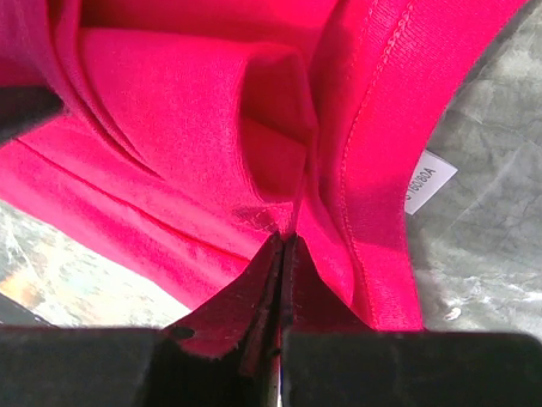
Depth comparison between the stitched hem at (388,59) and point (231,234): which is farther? Point (231,234).
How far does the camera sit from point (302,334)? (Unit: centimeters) 3.5 centimeters.
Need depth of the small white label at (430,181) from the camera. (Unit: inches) 5.2 inches.
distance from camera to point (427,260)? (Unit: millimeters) 155 millimeters.
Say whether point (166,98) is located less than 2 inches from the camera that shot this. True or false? False.
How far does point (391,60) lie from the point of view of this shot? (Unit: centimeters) 10.4 centimeters.
